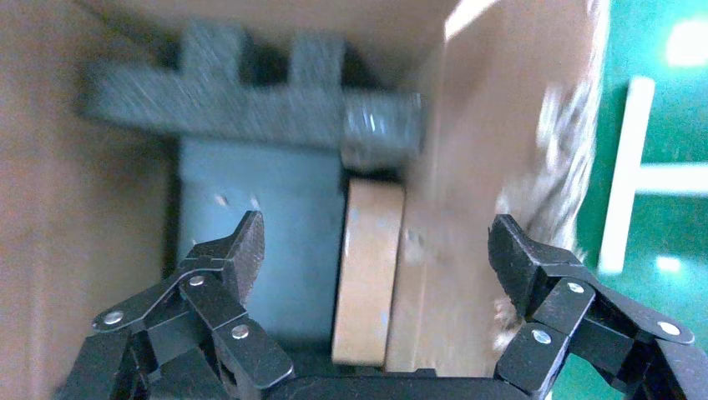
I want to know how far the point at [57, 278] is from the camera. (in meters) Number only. 0.26
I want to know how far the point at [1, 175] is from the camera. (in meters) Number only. 0.21
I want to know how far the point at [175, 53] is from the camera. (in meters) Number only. 0.31
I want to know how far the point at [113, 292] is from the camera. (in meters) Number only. 0.32
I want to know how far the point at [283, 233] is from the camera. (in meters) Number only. 0.38
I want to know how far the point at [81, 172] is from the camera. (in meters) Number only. 0.27
